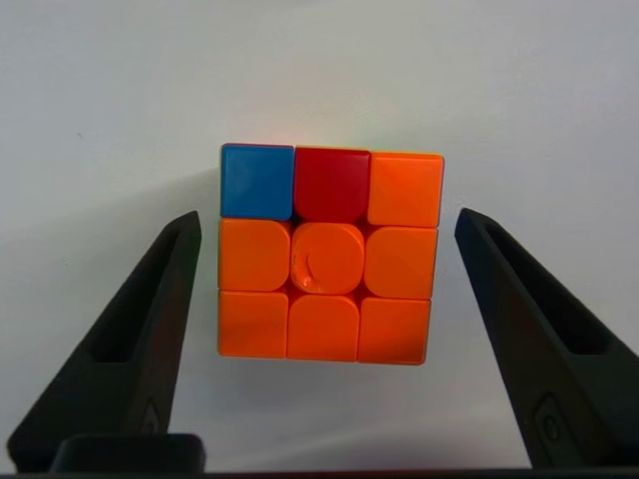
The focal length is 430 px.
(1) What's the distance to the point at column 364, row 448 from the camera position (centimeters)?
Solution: That's 17.7cm.
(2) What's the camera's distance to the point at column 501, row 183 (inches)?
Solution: I'd say 6.6in.
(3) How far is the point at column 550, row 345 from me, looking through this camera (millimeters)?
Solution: Roughly 79mm.
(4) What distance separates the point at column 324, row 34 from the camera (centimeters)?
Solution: Somewhere near 15.9cm.
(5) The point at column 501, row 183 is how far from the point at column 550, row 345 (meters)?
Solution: Around 0.102m.
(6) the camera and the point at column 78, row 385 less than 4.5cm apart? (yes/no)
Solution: No.
